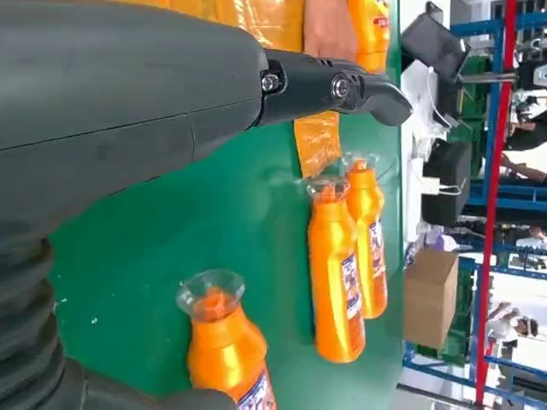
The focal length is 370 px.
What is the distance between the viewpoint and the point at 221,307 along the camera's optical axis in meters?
0.354

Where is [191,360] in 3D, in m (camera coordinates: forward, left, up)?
(0.369, 0.081, -0.154)

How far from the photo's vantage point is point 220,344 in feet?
1.155

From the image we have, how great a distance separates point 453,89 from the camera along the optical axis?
107.0cm

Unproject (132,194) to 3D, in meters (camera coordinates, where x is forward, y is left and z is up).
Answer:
(0.326, 0.120, 0.009)

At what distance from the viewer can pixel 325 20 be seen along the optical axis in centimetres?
51.2

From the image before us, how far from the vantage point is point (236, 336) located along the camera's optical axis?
35.7 centimetres

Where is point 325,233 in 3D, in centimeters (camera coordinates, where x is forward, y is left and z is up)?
(52.4, -7.5, -4.1)

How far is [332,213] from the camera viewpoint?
0.526 meters

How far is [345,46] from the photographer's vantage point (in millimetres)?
537

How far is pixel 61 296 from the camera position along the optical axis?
0.285m

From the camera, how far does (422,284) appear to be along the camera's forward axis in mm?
969
